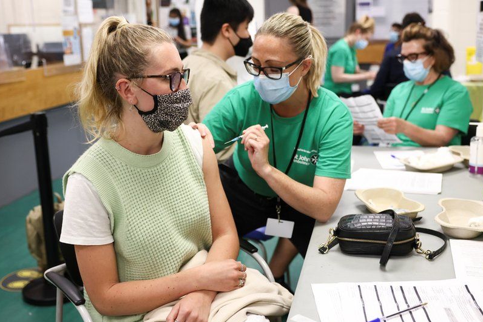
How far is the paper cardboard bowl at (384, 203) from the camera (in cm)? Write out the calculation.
Edge pixels: (356, 196), (424, 207)
Physical size ≈ 24.9 cm
Size in pixels = √((424 − 356)² + (207 − 196)²) = 69 px
Focal length ≈ 530 px
Distance from the camera = focal length × physical size ÷ size in pixels = 530 × 24.9 ÷ 69 = 191.3 cm
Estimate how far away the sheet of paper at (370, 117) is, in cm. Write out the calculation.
Edge pixels: (341, 98), (400, 142)
Physical size ≈ 37.8 cm
Size in pixels = √((400 − 341)² + (142 − 98)²) = 74 px
Distance from the camera = focal length × physical size ÷ size in pixels = 530 × 37.8 ÷ 74 = 270.7 cm
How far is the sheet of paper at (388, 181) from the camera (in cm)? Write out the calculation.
Edge pixels: (348, 179), (442, 185)
Physical size ≈ 38.1 cm
Size in pixels = √((442 − 348)² + (185 − 179)²) = 94 px
Distance from the camera = focal length × physical size ÷ size in pixels = 530 × 38.1 ÷ 94 = 214.8 cm
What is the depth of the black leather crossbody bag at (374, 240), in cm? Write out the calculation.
Edge pixels: (330, 228), (441, 253)
Physical size ≈ 31.5 cm
Size in pixels = √((441 − 330)² + (253 − 228)²) = 114 px
Distance from the camera = focal length × physical size ÷ size in pixels = 530 × 31.5 ÷ 114 = 146.4 cm
